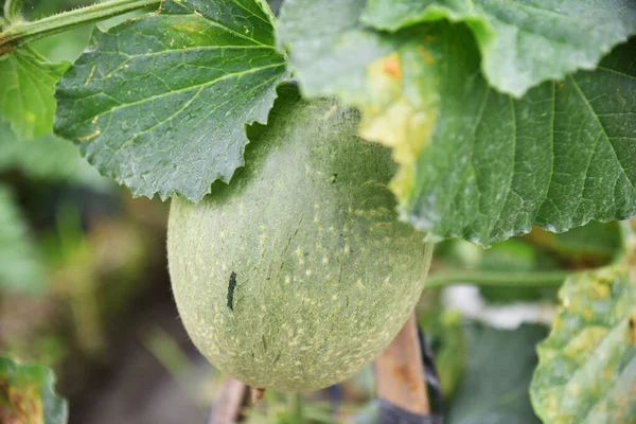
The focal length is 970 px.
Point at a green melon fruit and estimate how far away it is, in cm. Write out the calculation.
Pixel: (297, 254)
Endpoints: (261, 386), (337, 106)
Apparent span = √((337 − 261)² + (386 − 106)²) = 290 px
Actual span ≈ 14.8 cm
Distance from the camera = focal length × actual span / apparent span = 970 × 14.8 / 290 = 49.5 cm
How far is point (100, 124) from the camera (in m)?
0.50
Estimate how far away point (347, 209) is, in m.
0.49
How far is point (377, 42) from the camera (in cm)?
42.4
